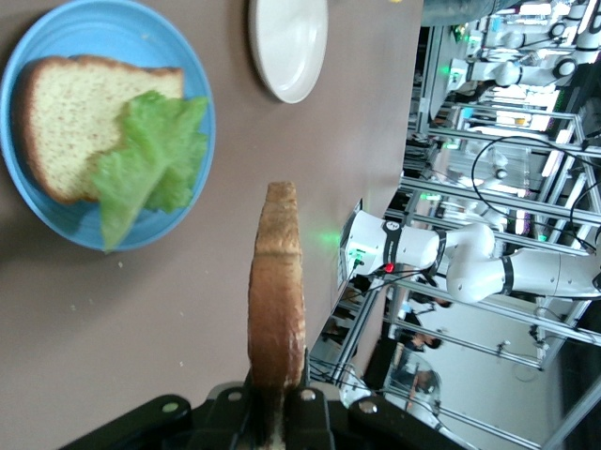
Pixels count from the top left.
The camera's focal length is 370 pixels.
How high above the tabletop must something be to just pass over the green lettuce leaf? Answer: approximately 64 mm
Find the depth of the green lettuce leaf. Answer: approximately 293 mm
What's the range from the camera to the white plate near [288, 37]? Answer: approximately 522 mm
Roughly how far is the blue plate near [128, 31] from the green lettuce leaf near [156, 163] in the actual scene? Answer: approximately 111 mm
